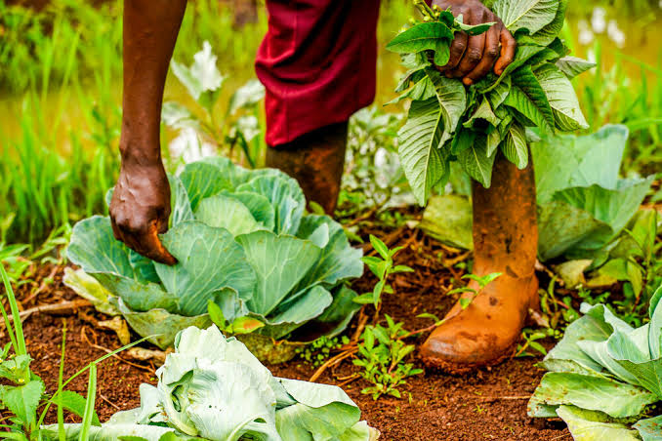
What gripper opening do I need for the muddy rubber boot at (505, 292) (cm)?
around 8.9 centimetres
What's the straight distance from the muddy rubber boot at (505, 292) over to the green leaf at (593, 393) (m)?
around 0.222 metres
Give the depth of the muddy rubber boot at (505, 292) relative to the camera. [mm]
around 1431 millimetres
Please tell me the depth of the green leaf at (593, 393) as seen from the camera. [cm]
around 125.4 centimetres
